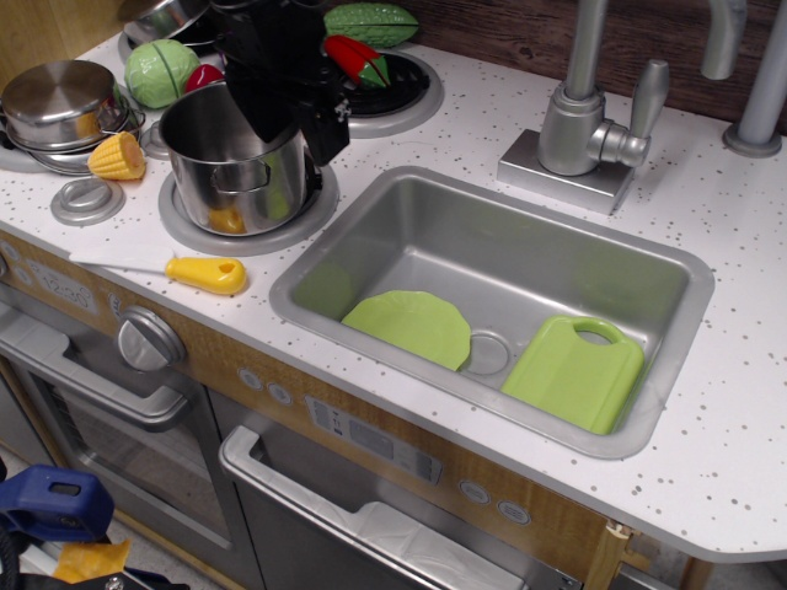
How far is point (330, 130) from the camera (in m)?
0.455
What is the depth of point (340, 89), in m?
0.433
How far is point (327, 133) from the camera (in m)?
0.454
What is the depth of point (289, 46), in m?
0.424
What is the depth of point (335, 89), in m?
0.418
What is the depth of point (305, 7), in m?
0.422
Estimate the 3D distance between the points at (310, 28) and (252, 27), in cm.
4.0
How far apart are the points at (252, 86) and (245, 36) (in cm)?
5.3
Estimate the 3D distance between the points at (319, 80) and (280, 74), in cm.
2.6
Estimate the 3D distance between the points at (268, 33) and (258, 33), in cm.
0.6
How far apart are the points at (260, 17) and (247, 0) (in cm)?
1.2
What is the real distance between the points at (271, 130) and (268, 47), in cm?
8.8
